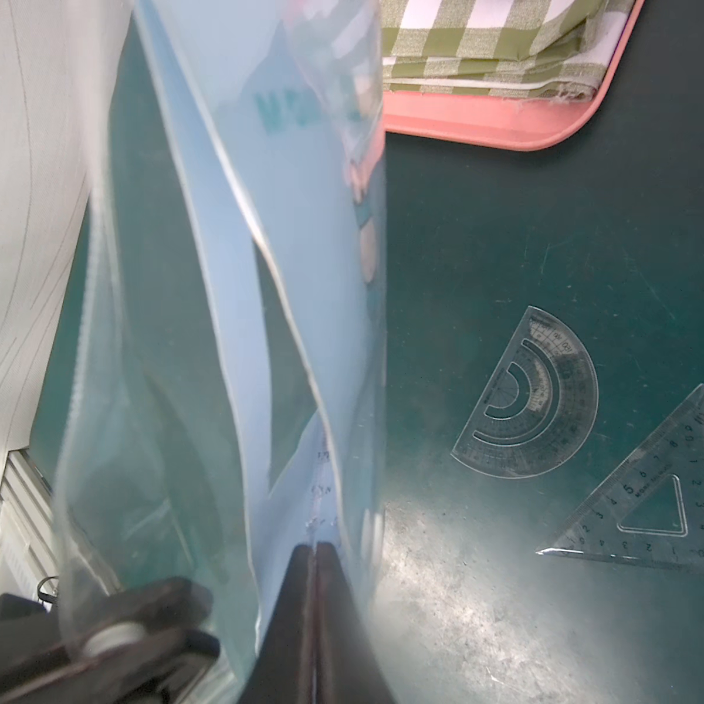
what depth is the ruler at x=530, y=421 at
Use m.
It's about 0.235 meters away.
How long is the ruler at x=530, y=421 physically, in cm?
About 8.8 centimeters.
